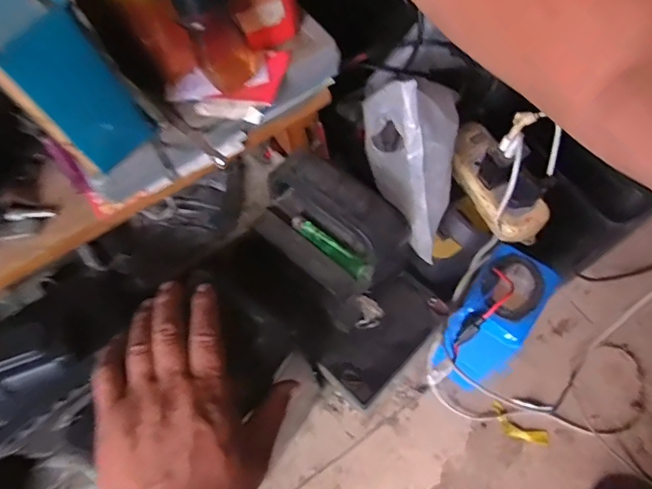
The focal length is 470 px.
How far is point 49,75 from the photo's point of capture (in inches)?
11.62

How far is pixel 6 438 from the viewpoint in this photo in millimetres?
341

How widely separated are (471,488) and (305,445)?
23.0 cm

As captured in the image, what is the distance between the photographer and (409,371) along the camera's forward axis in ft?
2.280

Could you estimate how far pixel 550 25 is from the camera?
0.786 feet

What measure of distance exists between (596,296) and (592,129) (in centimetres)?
56.5

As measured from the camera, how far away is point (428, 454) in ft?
2.141

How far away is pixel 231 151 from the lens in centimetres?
42.0

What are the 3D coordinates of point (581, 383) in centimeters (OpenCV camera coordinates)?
(36.0, 19.6, 66.2)

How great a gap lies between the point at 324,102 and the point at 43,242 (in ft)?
0.900

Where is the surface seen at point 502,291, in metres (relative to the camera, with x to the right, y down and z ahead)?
(0.172, 0.046, 0.458)

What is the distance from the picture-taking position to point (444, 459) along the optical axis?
64.8 cm

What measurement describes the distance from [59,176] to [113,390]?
0.213 metres

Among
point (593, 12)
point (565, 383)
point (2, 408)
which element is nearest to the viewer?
point (593, 12)

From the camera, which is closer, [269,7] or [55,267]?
[269,7]

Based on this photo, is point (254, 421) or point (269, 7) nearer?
point (254, 421)

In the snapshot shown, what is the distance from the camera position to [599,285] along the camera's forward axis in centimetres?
71.0

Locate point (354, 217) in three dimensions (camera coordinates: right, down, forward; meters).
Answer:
(0.023, -0.022, 0.377)

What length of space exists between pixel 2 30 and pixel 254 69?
0.177 metres

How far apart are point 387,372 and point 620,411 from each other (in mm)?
385

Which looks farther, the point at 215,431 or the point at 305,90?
the point at 305,90

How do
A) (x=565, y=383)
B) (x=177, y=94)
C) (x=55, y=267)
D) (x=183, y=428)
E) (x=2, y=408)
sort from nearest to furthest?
1. (x=183, y=428)
2. (x=2, y=408)
3. (x=177, y=94)
4. (x=55, y=267)
5. (x=565, y=383)

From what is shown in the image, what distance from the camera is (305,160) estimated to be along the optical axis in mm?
401
